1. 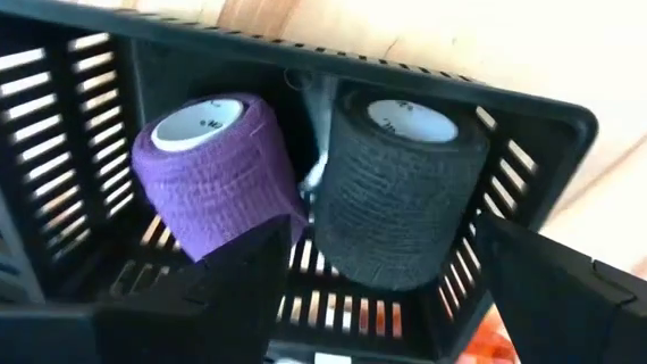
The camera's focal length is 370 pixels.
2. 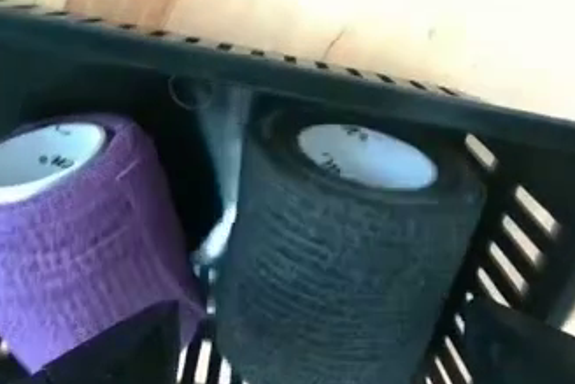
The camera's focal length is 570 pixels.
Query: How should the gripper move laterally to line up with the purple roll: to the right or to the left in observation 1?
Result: left
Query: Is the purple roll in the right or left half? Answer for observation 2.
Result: left
